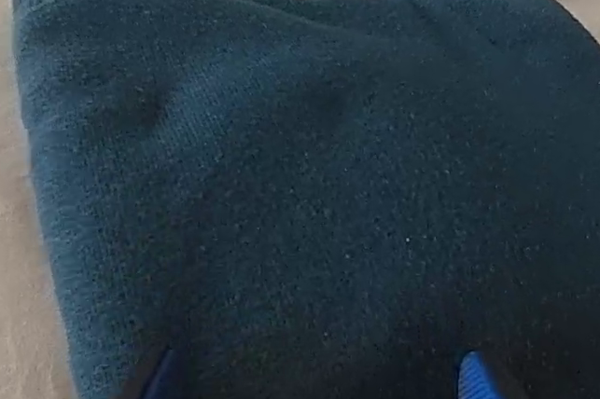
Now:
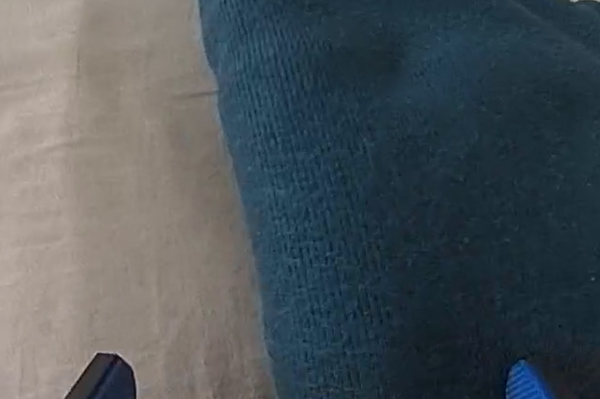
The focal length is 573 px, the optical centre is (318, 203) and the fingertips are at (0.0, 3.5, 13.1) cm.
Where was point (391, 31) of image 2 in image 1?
[159, 81]
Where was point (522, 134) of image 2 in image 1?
[271, 141]
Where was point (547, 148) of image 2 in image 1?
[300, 147]
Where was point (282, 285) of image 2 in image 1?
[63, 312]
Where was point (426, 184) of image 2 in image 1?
[166, 208]
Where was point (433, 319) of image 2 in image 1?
[172, 320]
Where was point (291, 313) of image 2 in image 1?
[70, 332]
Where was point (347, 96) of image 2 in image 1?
[105, 150]
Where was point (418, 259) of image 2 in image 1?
[157, 273]
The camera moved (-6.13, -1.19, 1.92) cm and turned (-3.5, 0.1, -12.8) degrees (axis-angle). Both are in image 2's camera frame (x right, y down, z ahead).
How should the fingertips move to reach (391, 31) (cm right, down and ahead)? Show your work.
Match in image 1: (159, 81)
Lens distortion: small
Corrected for the turn = (159, 81) rotated by (3.5, -0.1, 12.8) degrees = (191, 11)
Disparity in x = 191 − 391 = -200 px
Pixels from centre = 191 − 318 = -127 px
Depth = (focal length × move right − pixels from centre × move ahead) ÷ disparity = (573 × (-6.13) − (-127) × 1.92) ÷ (-200) = (-3512.49 − (-243.84)) ÷ (-200) = -3268.65 ÷ (-200) = 16.3 cm
Right of the camera ≈ 2.2 cm
Down from the camera ≈ -5.1 cm
Offset = (right, down, depth) − fingertips = (2.2, -5.1, 16.3) − (0.0, 3.5, 13.1) = (2.2, -8.6, 3.2) cm
Between the fingers? no
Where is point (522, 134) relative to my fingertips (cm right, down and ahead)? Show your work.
Match in image 1: (271, 141)
Lens distortion: small
Corrected for the turn = (271, 141) rotated by (3.5, -0.1, 12.8) degrees = (289, 96)
Disparity in x = 289 − 522 = -233 px
Pixels from centre = 289 − 318 = -29 px
Depth = (focal length × move right − pixels from centre × move ahead) ÷ disparity = (573 × (-6.13) − (-29) × 1.92) ÷ (-233) = (-3512.49 − (-55.68)) ÷ (-233) = -3456.81 ÷ (-233) = 14.8 cm
Right of the camera ≈ 5.5 cm
Down from the camera ≈ -1.9 cm
Offset = (right, down, depth) − fingertips = (5.5, -1.9, 14.8) − (0.0, 3.5, 13.1) = (5.5, -5.4, 1.7) cm
Between the fingers? no
